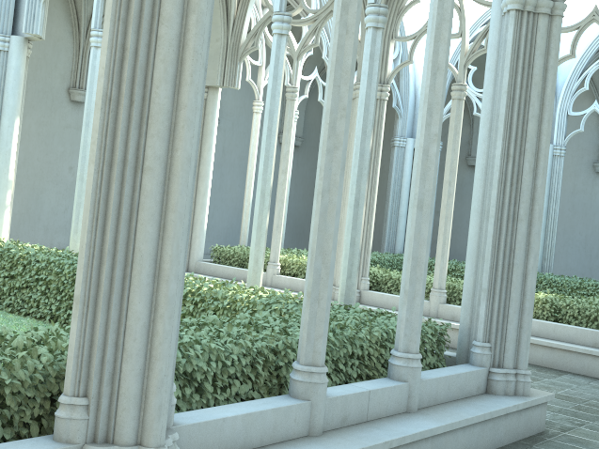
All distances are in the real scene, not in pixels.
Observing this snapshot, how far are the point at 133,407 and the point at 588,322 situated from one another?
9.85m

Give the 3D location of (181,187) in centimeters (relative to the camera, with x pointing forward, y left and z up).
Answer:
(404, 57, 18)

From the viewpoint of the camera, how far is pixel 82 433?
3.97 metres

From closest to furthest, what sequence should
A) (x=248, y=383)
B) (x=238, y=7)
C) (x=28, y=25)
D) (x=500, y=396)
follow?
(x=248, y=383)
(x=500, y=396)
(x=28, y=25)
(x=238, y=7)

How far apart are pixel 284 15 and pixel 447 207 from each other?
4982 mm

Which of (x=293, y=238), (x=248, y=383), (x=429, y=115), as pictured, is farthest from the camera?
(x=293, y=238)

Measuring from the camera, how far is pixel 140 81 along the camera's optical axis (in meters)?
4.00

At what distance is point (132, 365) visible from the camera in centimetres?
403

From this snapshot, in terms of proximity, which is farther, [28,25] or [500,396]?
[28,25]

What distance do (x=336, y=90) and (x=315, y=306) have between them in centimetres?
143

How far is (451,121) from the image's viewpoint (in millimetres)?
13330

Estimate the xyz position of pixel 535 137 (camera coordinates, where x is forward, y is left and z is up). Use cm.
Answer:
(772, -213, 79)

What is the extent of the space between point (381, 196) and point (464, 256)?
3.63 m

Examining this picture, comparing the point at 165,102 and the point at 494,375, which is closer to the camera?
the point at 165,102

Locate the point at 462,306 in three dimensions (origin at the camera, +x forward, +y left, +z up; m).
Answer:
(8.07, -1.53, -0.77)

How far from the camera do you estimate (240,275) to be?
51.7 ft

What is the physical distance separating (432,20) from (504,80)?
1430 millimetres

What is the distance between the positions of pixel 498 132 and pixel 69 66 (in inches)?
534

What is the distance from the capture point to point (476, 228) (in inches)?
314

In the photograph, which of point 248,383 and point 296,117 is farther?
point 296,117

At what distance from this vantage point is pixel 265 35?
17881mm

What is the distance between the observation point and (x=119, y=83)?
398cm

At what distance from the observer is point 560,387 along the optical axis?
10499mm
